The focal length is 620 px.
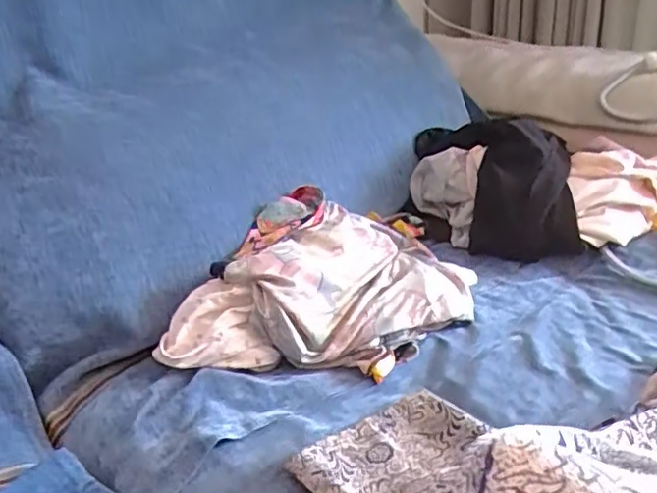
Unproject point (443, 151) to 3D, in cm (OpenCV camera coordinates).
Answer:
(15.7, -12.9, 83.7)

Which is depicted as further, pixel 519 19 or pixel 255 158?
pixel 519 19

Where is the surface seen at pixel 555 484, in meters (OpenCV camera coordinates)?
(0.050, 0.053, 0.135)

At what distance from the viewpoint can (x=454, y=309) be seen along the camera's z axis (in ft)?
1.997

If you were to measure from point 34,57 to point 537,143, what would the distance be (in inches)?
24.01

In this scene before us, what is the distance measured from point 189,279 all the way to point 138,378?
10.4 centimetres

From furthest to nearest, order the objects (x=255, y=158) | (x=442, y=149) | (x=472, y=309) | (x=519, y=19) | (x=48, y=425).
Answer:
(x=519, y=19)
(x=442, y=149)
(x=255, y=158)
(x=472, y=309)
(x=48, y=425)

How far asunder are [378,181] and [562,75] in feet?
1.330

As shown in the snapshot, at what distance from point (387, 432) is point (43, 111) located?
46.6cm

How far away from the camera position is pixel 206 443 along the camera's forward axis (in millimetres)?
488

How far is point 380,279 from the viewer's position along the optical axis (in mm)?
635

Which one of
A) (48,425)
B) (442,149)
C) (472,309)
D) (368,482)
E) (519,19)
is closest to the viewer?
(368,482)

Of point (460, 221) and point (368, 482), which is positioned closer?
point (368, 482)

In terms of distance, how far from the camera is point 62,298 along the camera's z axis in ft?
1.918

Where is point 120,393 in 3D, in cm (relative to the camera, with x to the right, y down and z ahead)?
(-18.4, 13.0, 55.9)

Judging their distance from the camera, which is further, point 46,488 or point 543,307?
point 543,307

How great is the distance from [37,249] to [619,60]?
0.908 m

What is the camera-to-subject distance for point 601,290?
2.194ft

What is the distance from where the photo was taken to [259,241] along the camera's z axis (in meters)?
0.660

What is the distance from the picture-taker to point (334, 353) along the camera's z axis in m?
0.565

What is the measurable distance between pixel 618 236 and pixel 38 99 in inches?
26.15

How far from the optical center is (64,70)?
2.332 ft

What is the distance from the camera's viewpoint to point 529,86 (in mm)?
1046
